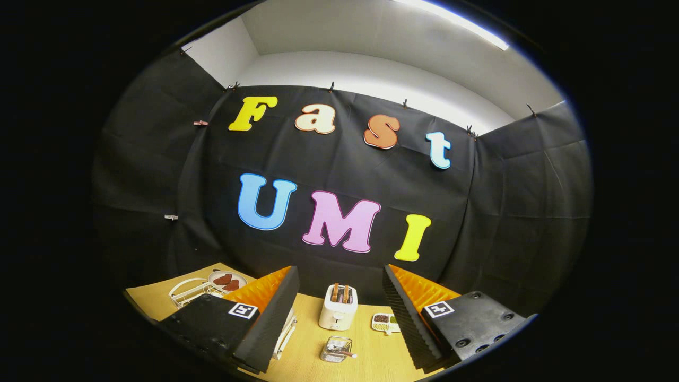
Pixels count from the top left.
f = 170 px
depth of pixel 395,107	952 millimeters.
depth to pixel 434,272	858 millimeters.
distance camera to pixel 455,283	767 millimeters.
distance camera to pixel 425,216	884 millimeters.
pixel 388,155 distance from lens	906 millimeters.
